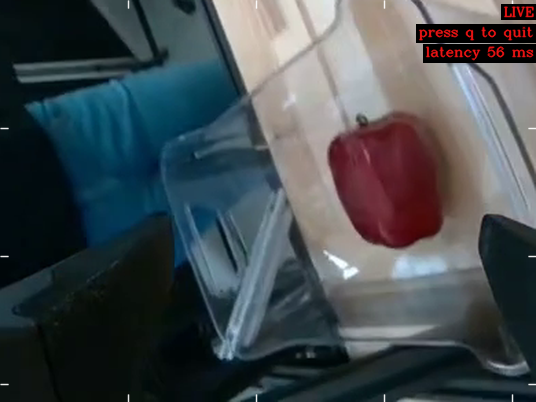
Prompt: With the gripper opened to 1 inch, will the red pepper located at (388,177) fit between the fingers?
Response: nope

